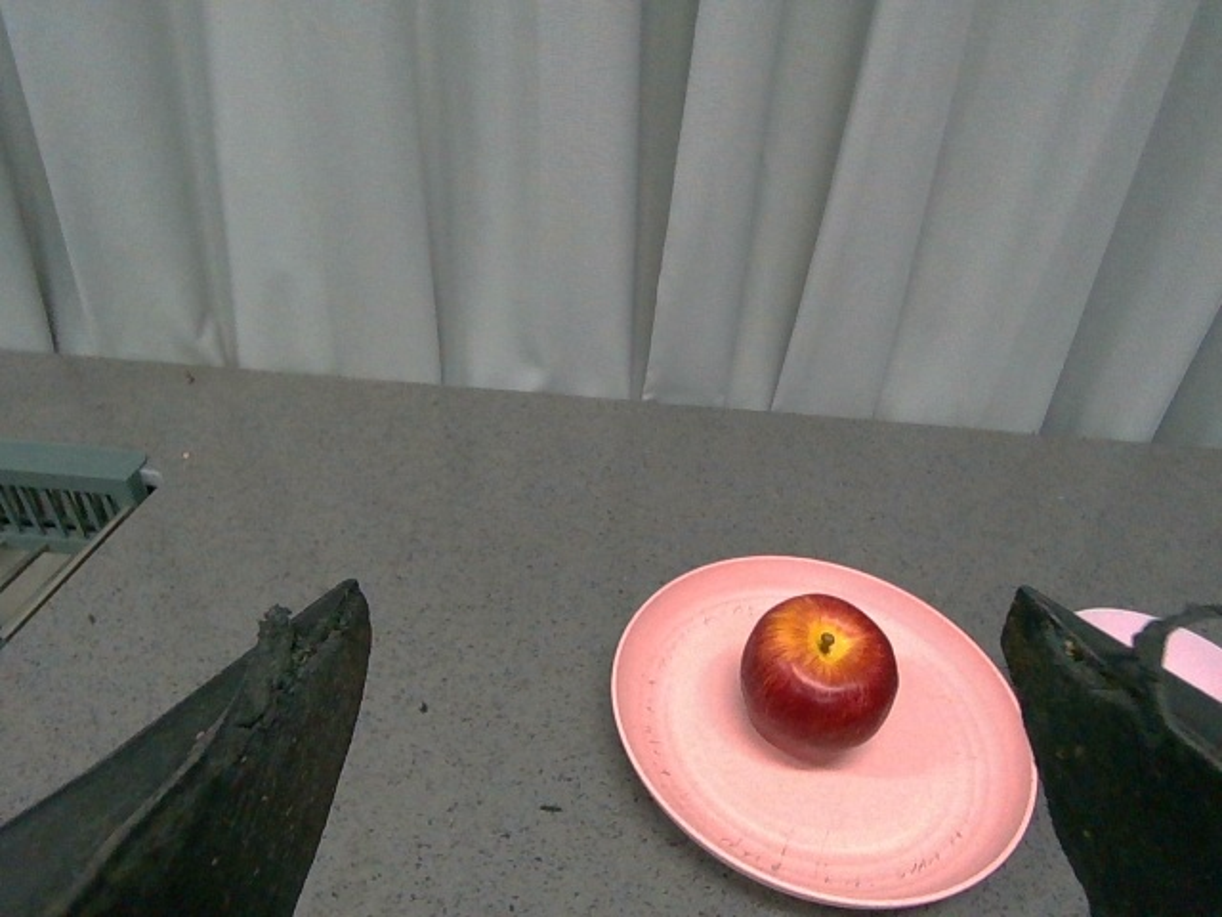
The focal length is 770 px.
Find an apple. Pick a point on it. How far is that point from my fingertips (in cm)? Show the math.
Where the fingertips would meet: pixel (687, 608), depth: about 10.2 cm
Apple: pixel (816, 673), depth: about 37.5 cm
Forward = object depth - fingertip depth = 37.5 - 10.2 = 27.3 cm
Right of the fingertips: about 9.1 cm
Down from the fingertips: about 8.2 cm
Total distance = sqrt(forward^2 + right^2 + down^2) = sqrt(27.3^2 + 9.1^2 + 8.2^2) = 29.9 cm
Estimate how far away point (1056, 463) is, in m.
0.702
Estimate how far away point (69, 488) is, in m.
0.607
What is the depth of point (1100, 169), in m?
0.610
